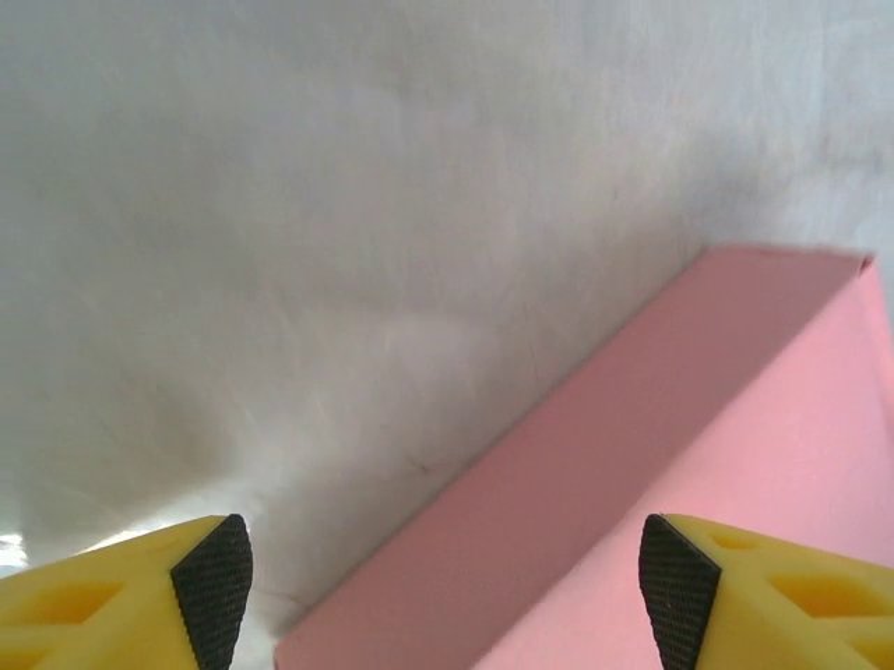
> Say the move that gets the fingers lined up with the pink paper box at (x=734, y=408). I need it in inches. Positive means right and down.
(+2.2, -0.5)
> At what distance from the camera does the pink paper box appear? I need it in inches.
4.2
